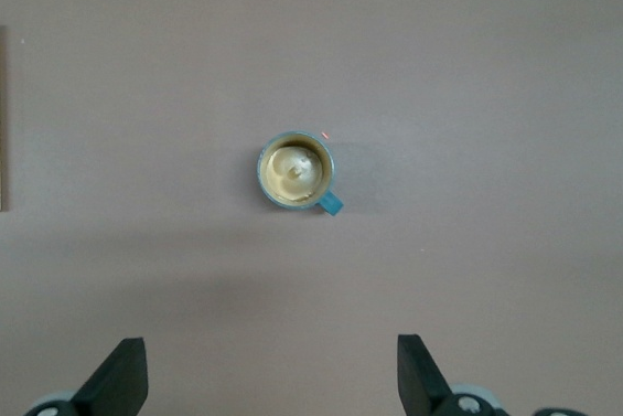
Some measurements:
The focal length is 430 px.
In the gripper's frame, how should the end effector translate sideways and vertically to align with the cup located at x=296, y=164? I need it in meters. 0.009 meters right, 0.044 meters up
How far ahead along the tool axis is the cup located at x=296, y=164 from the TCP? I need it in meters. approx. 0.394 meters
